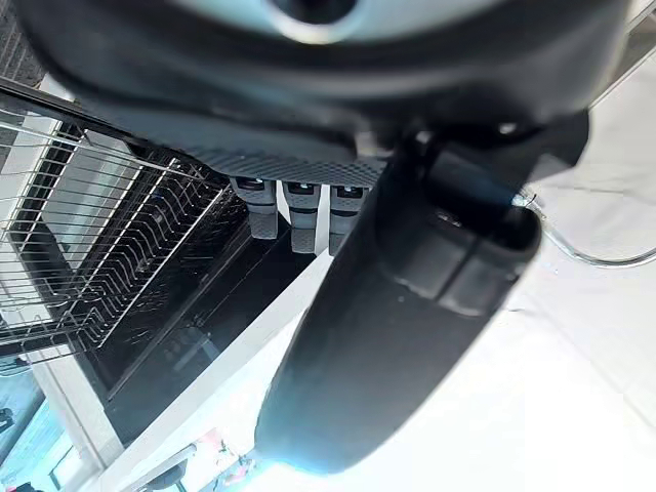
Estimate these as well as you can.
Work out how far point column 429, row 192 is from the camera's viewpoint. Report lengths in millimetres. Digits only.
48
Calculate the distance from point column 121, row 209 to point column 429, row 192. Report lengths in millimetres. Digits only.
776
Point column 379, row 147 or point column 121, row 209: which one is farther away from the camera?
point column 121, row 209
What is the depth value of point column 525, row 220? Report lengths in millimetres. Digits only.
48
